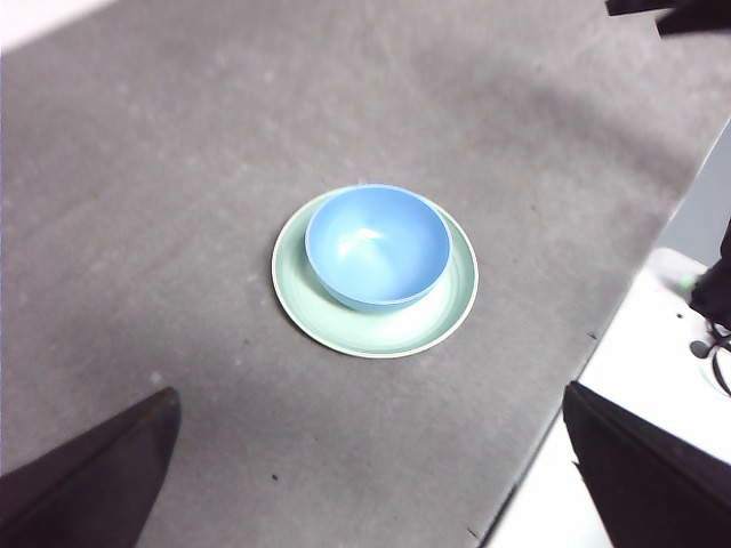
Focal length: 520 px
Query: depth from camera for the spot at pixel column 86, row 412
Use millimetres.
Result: 431 mm.
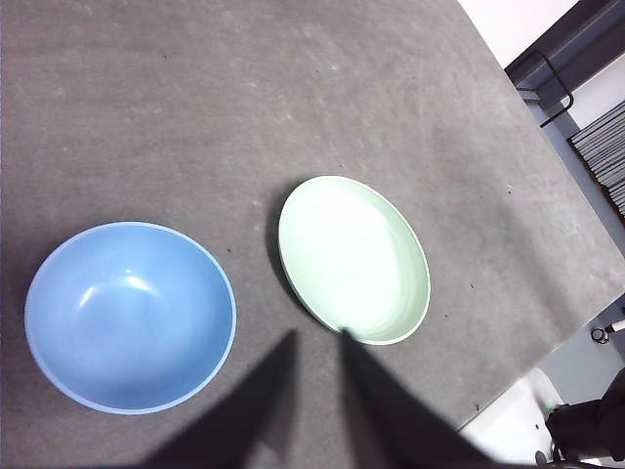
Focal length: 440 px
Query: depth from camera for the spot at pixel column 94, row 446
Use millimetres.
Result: 306 mm.
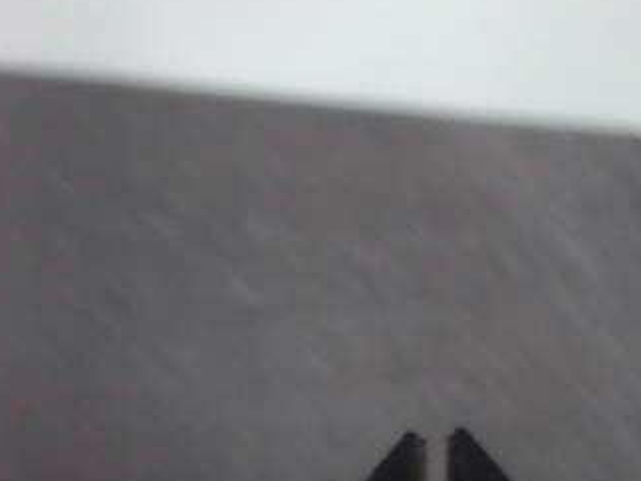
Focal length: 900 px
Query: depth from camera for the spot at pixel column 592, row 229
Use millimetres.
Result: 743 mm.
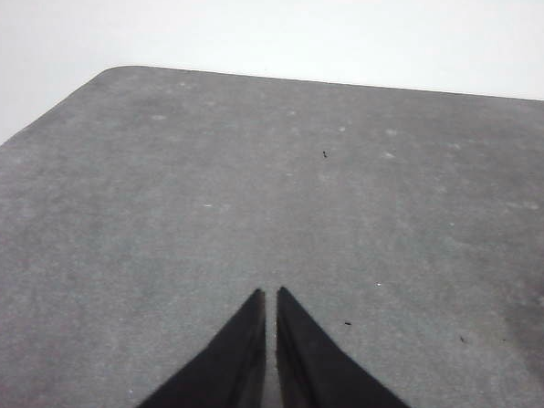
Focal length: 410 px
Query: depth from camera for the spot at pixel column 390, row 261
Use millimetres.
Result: 326 mm.
